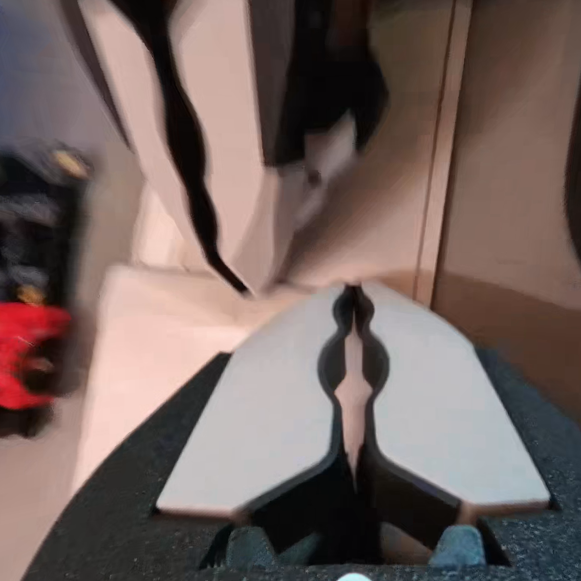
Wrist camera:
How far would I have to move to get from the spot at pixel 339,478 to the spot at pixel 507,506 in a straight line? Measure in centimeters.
3.0 cm.
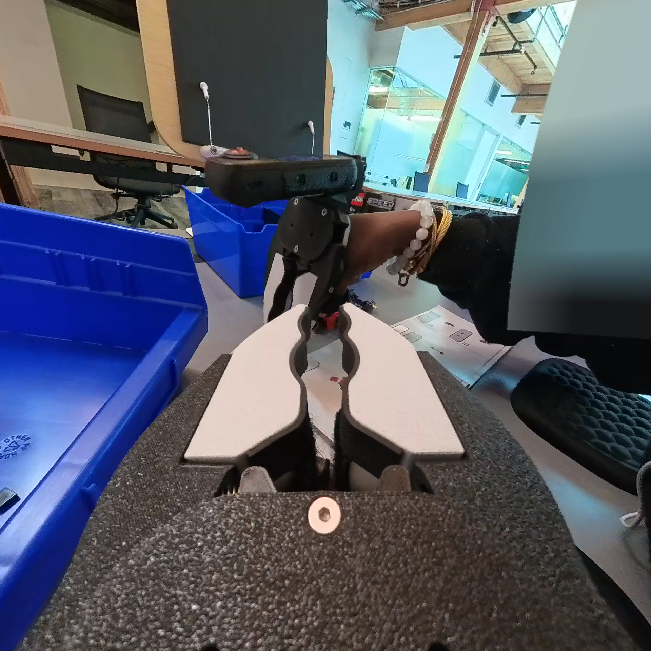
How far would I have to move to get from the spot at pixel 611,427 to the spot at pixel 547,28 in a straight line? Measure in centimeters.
641.5 cm.
